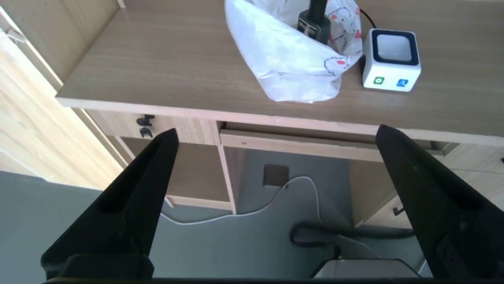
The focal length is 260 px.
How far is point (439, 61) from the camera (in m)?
0.589
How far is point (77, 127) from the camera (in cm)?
67.6
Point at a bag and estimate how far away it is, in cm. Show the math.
Position in the image: (298, 66)
Opposite edges: (239, 51), (361, 51)
Size in the image = 361 - 239 = 122 px
Real size: about 22.8 cm
Depth = focal length * real size / size in the image = 260 * 22.8 / 122 = 48.6 cm
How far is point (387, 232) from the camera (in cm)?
107.0
